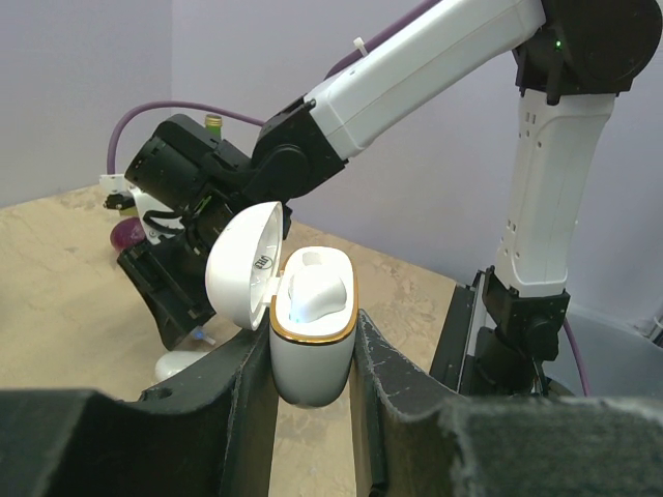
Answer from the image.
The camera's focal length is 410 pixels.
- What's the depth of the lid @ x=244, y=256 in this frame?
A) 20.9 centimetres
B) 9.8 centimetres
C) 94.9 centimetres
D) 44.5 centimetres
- B)
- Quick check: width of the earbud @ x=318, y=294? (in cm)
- 1.5 centimetres
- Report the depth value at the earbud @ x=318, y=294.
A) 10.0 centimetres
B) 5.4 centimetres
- A)
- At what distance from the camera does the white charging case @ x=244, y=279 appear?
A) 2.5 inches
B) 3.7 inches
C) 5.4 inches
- B)
